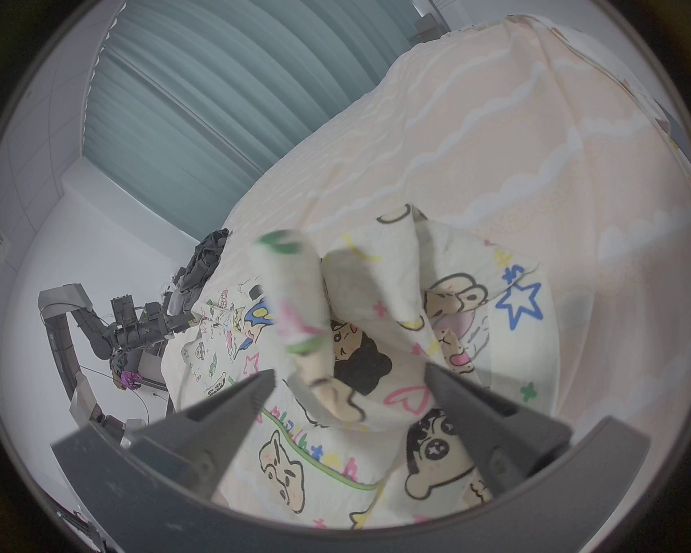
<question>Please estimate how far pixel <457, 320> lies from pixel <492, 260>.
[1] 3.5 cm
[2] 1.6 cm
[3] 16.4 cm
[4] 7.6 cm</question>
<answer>[1]</answer>
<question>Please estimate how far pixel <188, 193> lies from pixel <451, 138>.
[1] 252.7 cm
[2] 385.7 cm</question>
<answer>[1]</answer>
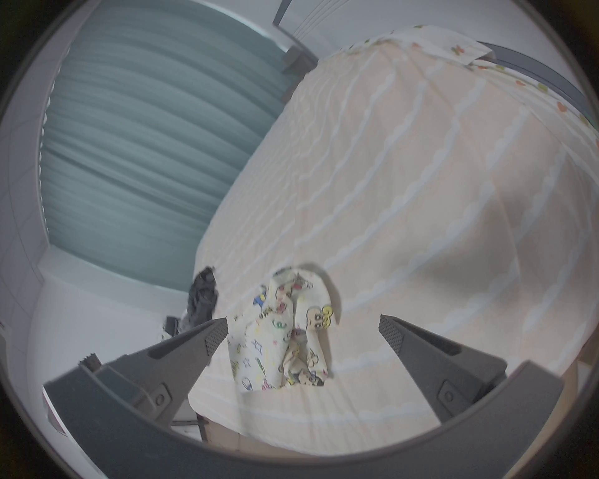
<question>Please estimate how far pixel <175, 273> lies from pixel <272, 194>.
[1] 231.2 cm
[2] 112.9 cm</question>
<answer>[1]</answer>
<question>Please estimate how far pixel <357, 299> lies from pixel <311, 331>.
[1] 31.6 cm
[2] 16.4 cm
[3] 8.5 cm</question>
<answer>[3]</answer>
